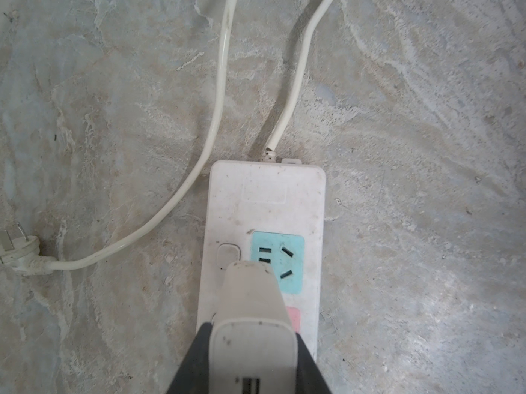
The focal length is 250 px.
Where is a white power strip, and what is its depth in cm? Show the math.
Pixel: (267, 199)
Edges: (203, 252), (321, 262)
Size in the image = √((321 − 203)² + (262 − 252)²) = 118 px
Real size ≈ 7.7 cm
Distance from the camera = focal length × real size ÷ size in the image = 250 × 7.7 ÷ 118 = 16.3 cm
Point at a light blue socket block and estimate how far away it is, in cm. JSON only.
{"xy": [284, 263], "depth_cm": 16.0}
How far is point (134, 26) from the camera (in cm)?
22.5
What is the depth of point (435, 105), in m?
0.186
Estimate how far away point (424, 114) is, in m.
0.186
